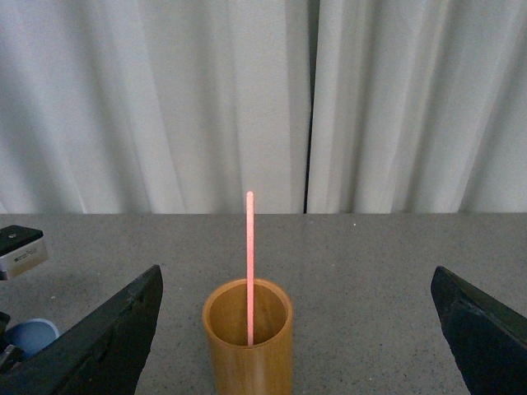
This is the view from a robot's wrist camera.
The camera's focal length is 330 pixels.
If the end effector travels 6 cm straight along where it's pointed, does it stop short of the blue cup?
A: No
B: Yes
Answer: B: Yes
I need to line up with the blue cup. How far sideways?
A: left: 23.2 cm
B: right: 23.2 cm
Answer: A: left: 23.2 cm
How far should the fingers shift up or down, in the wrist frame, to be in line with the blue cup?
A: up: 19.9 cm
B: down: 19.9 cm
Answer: B: down: 19.9 cm
